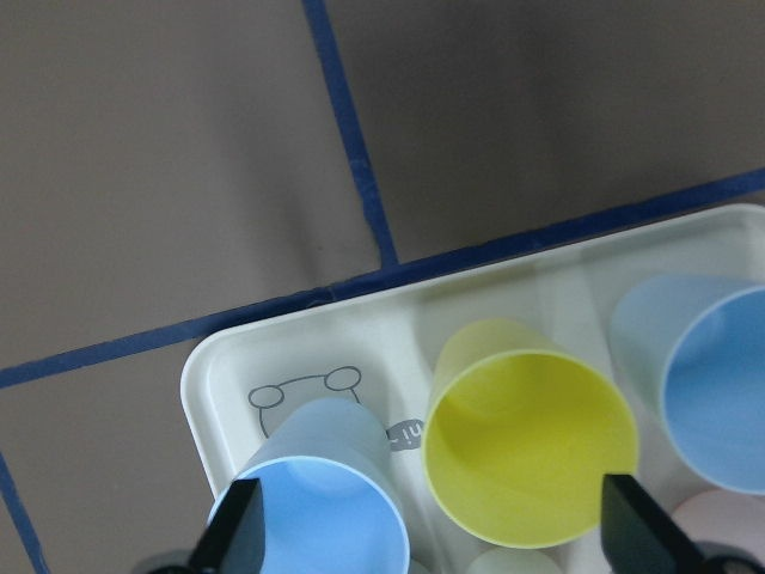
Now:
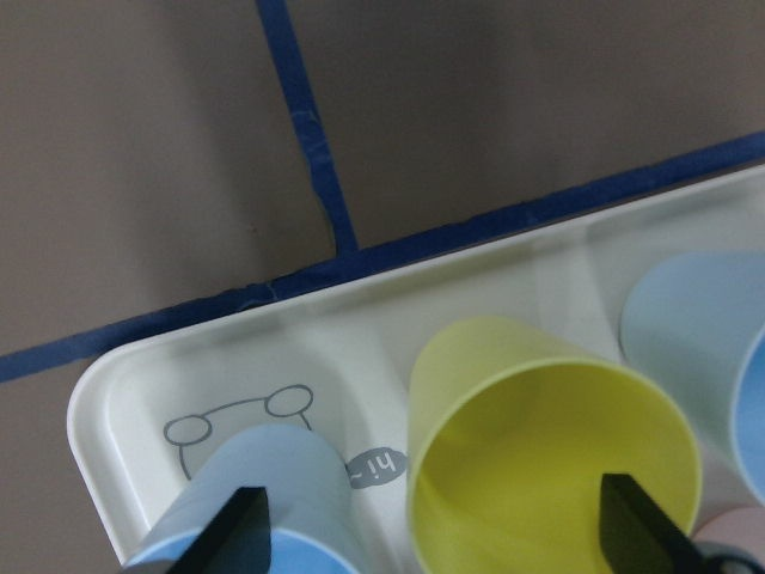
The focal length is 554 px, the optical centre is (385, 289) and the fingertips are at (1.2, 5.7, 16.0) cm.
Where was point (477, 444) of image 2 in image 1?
[482, 416]
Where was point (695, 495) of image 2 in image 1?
[634, 464]
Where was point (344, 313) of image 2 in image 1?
[385, 313]
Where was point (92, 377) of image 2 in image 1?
[199, 353]
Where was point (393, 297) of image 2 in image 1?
[424, 301]
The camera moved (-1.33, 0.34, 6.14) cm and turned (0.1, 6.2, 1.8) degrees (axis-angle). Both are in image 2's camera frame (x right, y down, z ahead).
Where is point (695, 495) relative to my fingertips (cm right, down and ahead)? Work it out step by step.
In image 1: (634, 464)
Lens distortion: small
Without the rotation = (634, 464) rotated by (-0.1, -6.2, -1.8) degrees = (570, 451)
Disparity in x = 570 - 695 = -125 px
Pixels from centre = 570 - 385 = 185 px
Depth = (focal length * move right - pixels from centre * move ahead) / disparity = (554 * (-1.33) - 185 * 6.14) / (-125) = (-736.82 - 1135.9) / (-125) = -1872.72 / (-125) = 15.0 cm
Right of the camera = (x - centre x) * depth / focal length = (695 - 385) * 15.0 / 554 = 8.4 cm
Down from the camera = (y - centre y) * depth / focal length = (495 - 289) * 15.0 / 554 = 5.6 cm
From the fingertips = (right, down, depth) - fingertips = (8.4, 5.6, 15.0) - (1.2, 5.7, 16.0) = (7.2, -0.1, -1.0) cm
Between the fingers? no
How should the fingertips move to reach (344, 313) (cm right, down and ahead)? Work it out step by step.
In image 1: (385, 313)
Lens distortion: small
Without the rotation = (385, 313) rotated by (-0.1, -6.2, -1.8) degrees = (326, 315)
Disparity in x = 326 - 344 = -18 px
Pixels from centre = 326 - 385 = -59 px
Depth = (focal length * move right - pixels from centre * move ahead) / disparity = (554 * (-1.33) - (-59) * 6.14) / (-18) = (-736.82 - (-362.26)) / (-18) = -374.56 / (-18) = 20.8 cm
Right of the camera = (x - centre x) * depth / focal length = (344 - 385) * 20.8 / 554 = -1.5 cm
Down from the camera = (y - centre y) * depth / focal length = (313 - 289) * 20.8 / 554 = 0.9 cm
From the fingertips = (right, down, depth) - fingertips = (-1.5, 0.9, 20.8) - (1.2, 5.7, 16.0) = (-2.7, -4.8, 4.8) cm
Between the fingers? no
